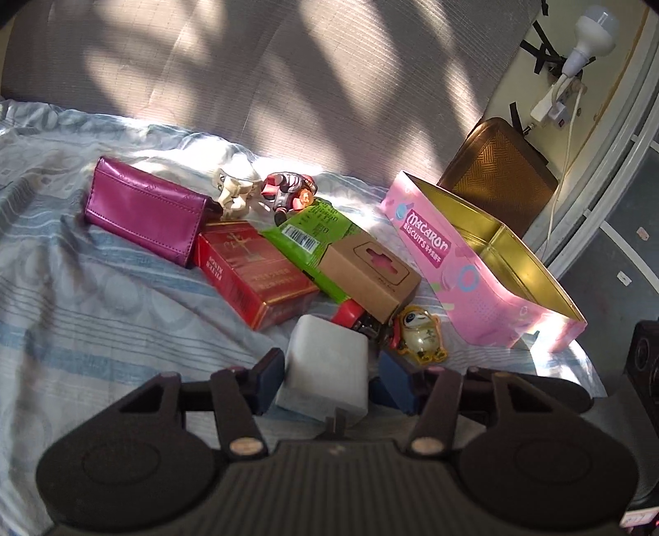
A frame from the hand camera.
Say which is nearer to the lens: the spot at [477, 230] or the spot at [312, 123]. Tell me briefly. The spot at [312, 123] sits closer.
depth from camera for the spot at [488, 71]
Tell me briefly. Estimated at 0.366 metres.
Please compare the spot at [431, 279] and the spot at [109, 267] and say which is nearer to the camera. Tell me briefly. The spot at [109, 267].
Give me the depth of the spot at [567, 342]. Tell me briefly. Around 0.375 metres.
Find the distance between the spot at [145, 60] and the camera. Tell me briefly. Estimated at 0.244 metres.
Not the pixel distance, the real one: how far is the spot at [145, 60] from the spot at [567, 342]? Tell me briefly. It comes to 0.709 metres.
how far between the spot at [109, 267] and the spot at [477, 230]
Tell me briefly. Around 0.613 metres.
